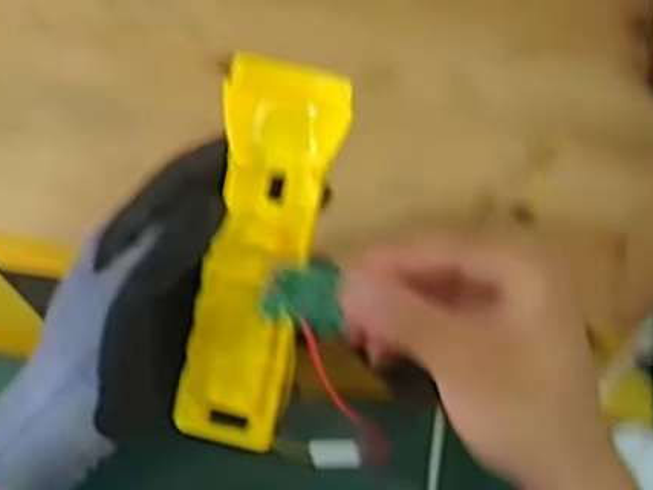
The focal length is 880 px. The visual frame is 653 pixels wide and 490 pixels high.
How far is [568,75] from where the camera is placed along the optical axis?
47.9 centimetres

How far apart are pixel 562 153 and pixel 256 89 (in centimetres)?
18.7

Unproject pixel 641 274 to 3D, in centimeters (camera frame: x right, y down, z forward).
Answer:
(16.2, 1.5, 44.5)

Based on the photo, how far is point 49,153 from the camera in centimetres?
47.1

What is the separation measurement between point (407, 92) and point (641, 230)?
0.479 ft

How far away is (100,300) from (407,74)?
227mm

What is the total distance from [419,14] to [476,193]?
114mm

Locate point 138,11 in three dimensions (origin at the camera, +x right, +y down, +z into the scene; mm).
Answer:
(-104, -129, 494)

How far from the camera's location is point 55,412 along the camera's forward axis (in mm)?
351

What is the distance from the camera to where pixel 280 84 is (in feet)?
1.175

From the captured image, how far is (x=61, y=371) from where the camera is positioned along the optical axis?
0.351 meters

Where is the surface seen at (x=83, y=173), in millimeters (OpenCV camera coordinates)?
(-127, -37, 467)

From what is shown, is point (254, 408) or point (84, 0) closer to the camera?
point (254, 408)

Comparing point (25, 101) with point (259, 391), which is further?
point (25, 101)

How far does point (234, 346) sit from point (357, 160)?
145 millimetres

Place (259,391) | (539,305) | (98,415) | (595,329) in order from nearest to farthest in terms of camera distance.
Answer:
(539,305), (98,415), (259,391), (595,329)

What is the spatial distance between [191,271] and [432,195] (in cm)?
15.5

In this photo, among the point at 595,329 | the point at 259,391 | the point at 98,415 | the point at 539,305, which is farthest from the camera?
the point at 595,329

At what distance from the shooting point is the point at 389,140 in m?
0.485

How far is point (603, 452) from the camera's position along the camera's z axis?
33.6cm

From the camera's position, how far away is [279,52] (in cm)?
50.2

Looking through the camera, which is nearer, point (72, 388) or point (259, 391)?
point (72, 388)

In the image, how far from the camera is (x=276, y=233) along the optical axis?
382 millimetres
